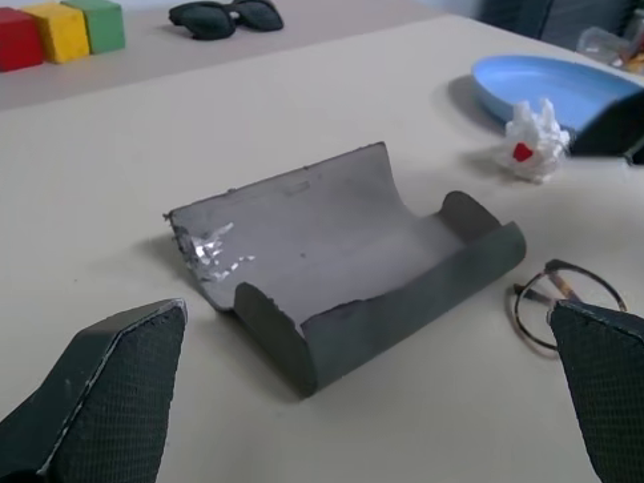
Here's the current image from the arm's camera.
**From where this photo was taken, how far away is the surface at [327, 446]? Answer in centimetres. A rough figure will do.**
20 centimetres.

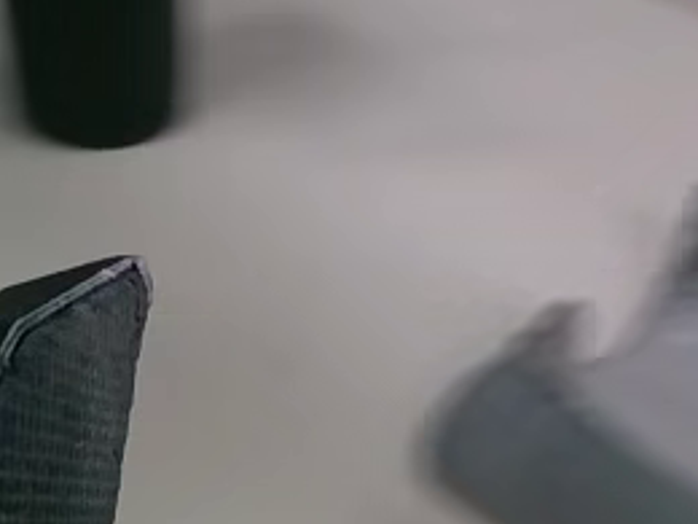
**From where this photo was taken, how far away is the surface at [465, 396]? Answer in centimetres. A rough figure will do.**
26 centimetres.

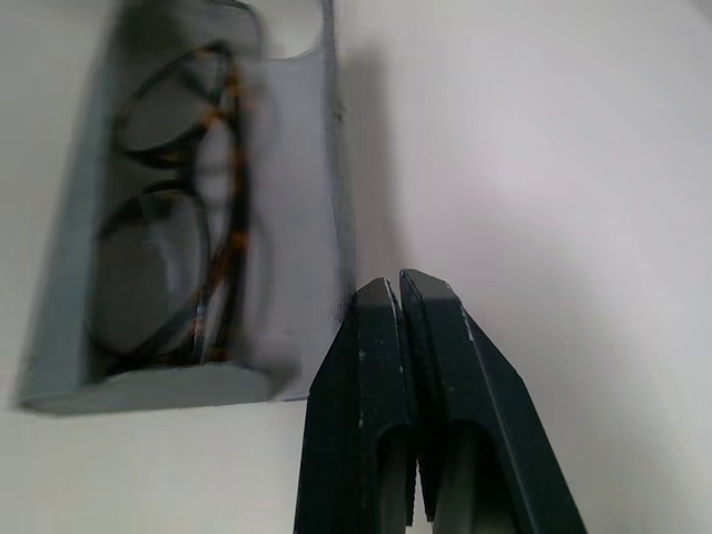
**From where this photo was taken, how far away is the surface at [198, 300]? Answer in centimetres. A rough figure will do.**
12 centimetres.

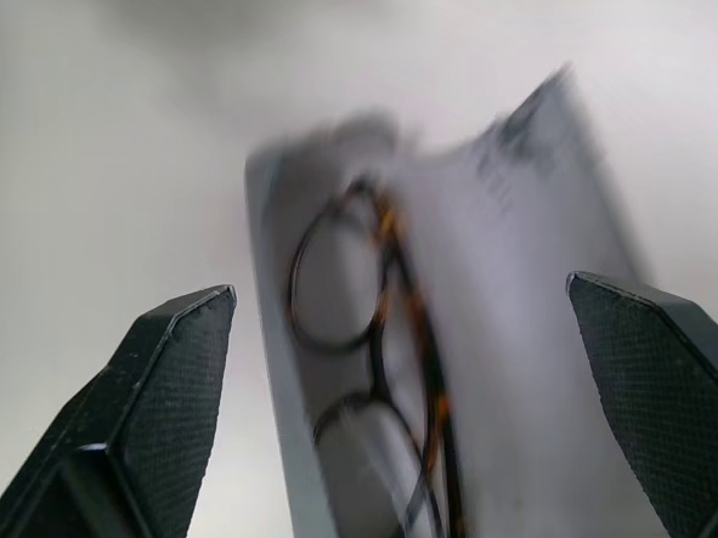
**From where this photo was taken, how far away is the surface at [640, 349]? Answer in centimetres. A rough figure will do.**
8 centimetres.

